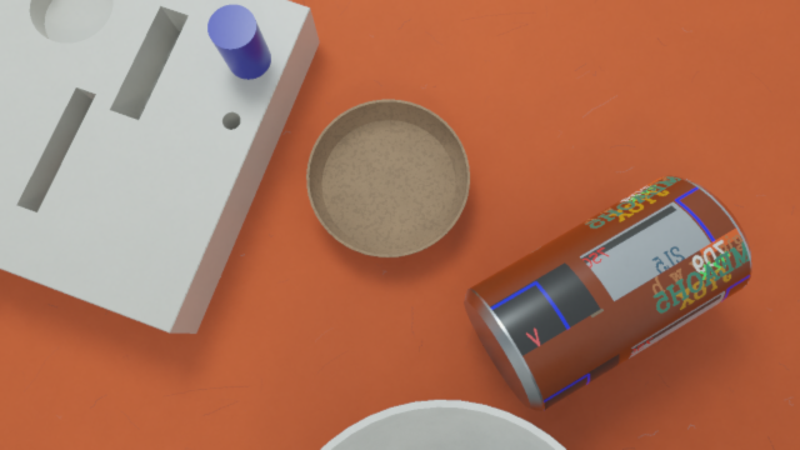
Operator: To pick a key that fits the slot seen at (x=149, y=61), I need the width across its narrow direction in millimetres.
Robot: ~17 millimeters
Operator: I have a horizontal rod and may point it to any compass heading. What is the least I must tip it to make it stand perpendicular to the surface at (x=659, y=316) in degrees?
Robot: ~52 deg
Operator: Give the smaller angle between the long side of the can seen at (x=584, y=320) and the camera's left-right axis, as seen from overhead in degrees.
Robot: ~30 deg
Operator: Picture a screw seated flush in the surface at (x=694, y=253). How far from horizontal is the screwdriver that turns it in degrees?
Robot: ~84 deg
